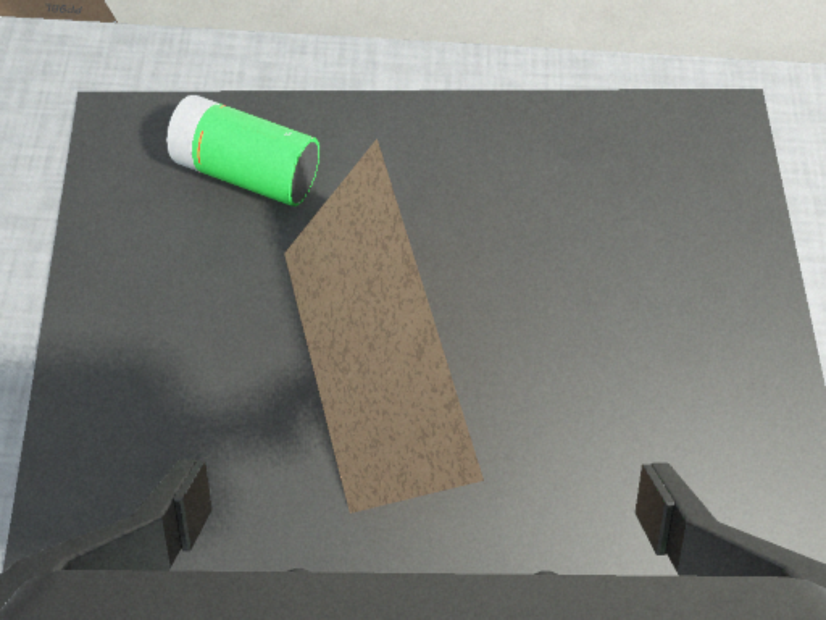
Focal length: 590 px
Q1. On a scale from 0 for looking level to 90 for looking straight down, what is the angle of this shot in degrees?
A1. ~74°

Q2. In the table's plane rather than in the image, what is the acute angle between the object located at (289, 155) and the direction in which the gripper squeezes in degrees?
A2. ~21°

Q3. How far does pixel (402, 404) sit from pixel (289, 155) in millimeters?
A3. ~123 mm

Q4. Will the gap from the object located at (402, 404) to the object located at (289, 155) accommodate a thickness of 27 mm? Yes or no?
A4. no

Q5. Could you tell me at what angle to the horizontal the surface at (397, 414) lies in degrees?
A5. ~58°

